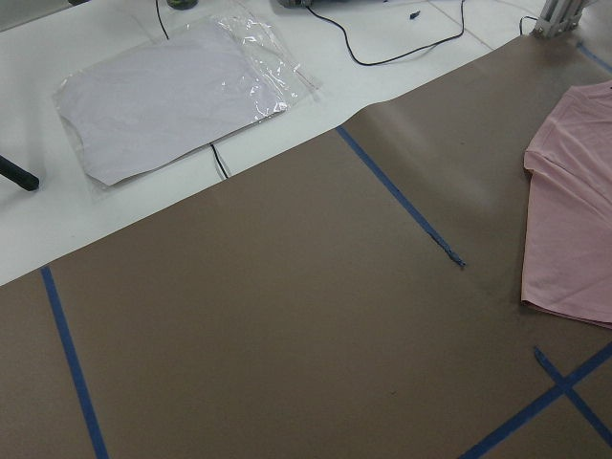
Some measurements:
**distance camera pixel (374, 342)**
approx. 45.4 centimeters

**distance camera pixel (175, 438)**
approx. 41.5 centimeters

**distance camera pixel (295, 155)**
approx. 58.5 centimeters

**distance camera pixel (205, 407)**
approx. 42.8 centimeters

**distance camera pixel (214, 336)**
approx. 46.4 centimeters

**distance camera pixel (236, 76)**
approx. 81.5 centimeters

**How far back from the lens is pixel (223, 77)?**
approx. 81.4 centimeters

**Pixel (214, 336) from pixel (236, 76), distance?**
approx. 52.7 centimeters

